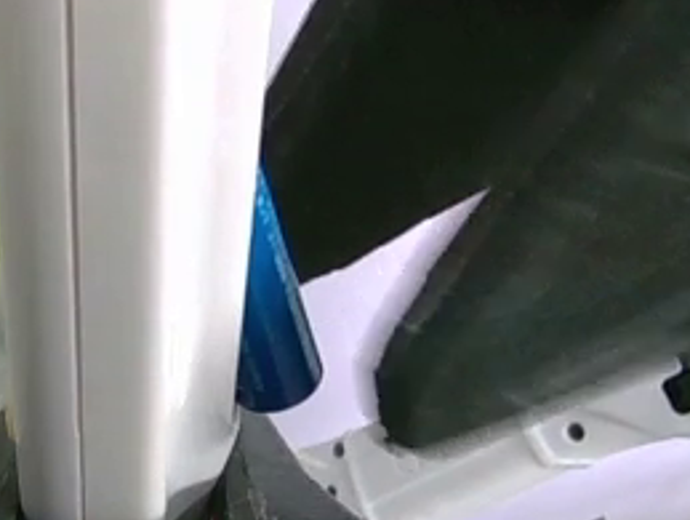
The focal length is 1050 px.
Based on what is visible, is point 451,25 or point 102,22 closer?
point 102,22

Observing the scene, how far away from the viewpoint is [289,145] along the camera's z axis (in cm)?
11.7

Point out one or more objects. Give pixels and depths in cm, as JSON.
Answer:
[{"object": "white remote control", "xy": [139, 38], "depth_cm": 6.6}]

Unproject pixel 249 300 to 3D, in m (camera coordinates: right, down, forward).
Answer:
(-0.010, 0.004, 0.106)

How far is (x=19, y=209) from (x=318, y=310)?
731 mm

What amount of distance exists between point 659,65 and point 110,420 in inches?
2.10

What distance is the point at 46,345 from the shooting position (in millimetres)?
79

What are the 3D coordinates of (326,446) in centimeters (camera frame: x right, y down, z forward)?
(-1.0, 8.8, 49.3)

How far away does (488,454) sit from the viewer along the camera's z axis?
17.37 inches

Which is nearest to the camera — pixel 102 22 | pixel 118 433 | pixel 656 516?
pixel 102 22

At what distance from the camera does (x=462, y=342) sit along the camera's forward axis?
0.093 meters

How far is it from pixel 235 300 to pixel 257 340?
0.017m

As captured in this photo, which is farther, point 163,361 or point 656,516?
point 656,516

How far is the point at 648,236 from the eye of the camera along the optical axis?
99 mm

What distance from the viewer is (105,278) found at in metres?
0.076

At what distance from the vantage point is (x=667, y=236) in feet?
0.330

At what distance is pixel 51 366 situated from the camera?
81 millimetres
